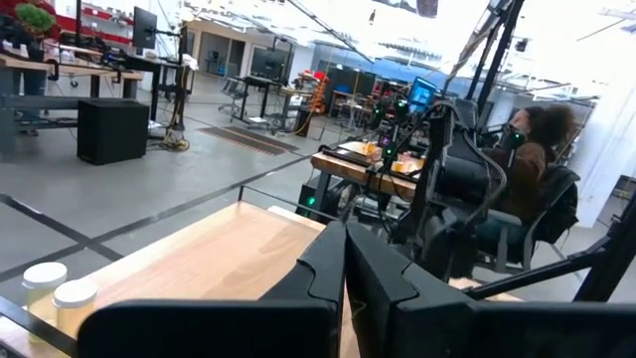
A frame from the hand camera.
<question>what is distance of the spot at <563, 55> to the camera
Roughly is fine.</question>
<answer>Depth: 442 centimeters.</answer>
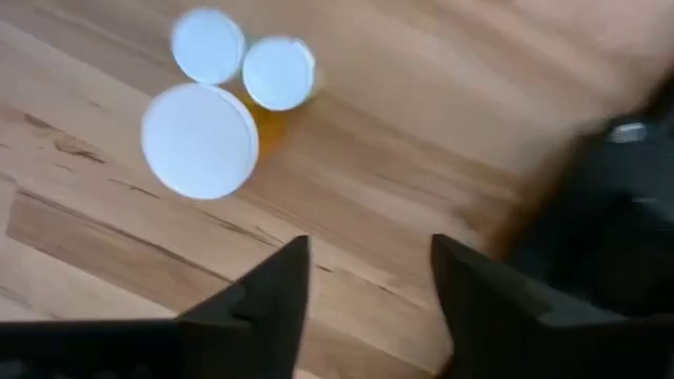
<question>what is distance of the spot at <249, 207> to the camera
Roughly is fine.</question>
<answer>Depth: 20 centimeters.</answer>
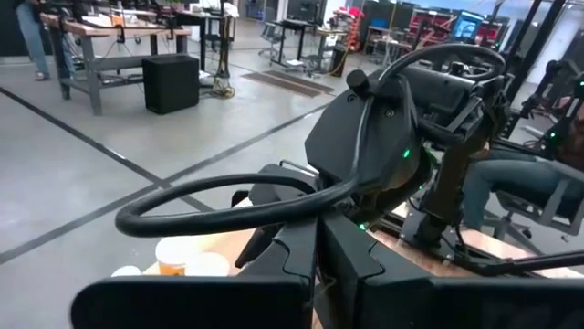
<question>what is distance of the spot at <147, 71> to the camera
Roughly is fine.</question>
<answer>Depth: 298 centimeters.</answer>
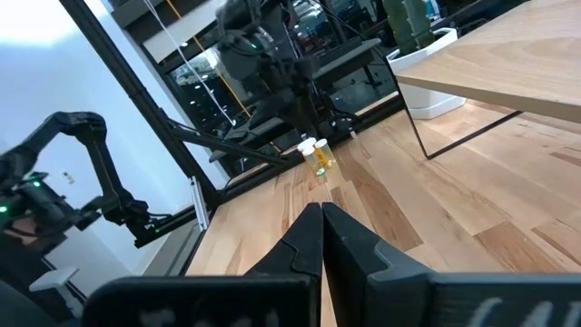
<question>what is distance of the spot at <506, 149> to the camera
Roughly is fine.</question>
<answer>Depth: 39 centimeters.</answer>
